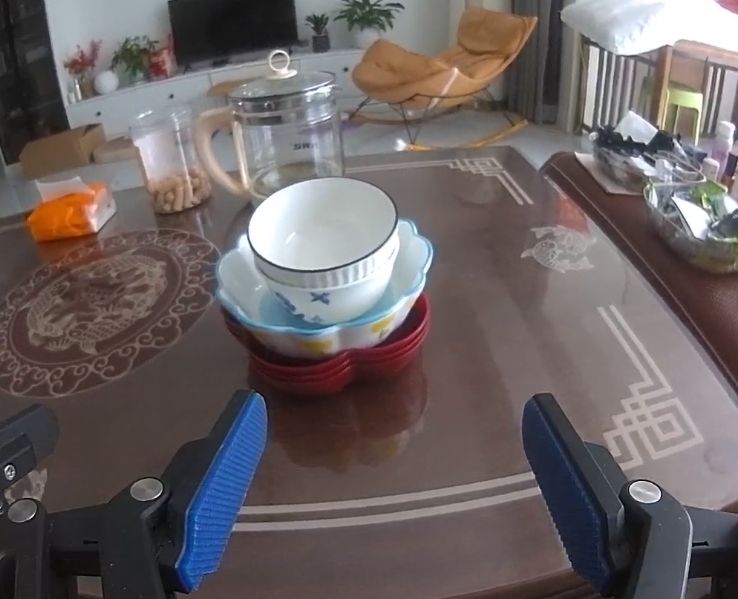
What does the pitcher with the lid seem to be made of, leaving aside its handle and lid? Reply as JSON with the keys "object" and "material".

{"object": "pitcher", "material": "clear glass"}

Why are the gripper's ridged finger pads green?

They're blue, not green.

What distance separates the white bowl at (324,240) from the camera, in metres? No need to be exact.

0.4 m

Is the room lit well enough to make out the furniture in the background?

Yes, the room is bright enough to make out the furniture, though the background looks a little soft.

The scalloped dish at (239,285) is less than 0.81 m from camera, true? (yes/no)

yes

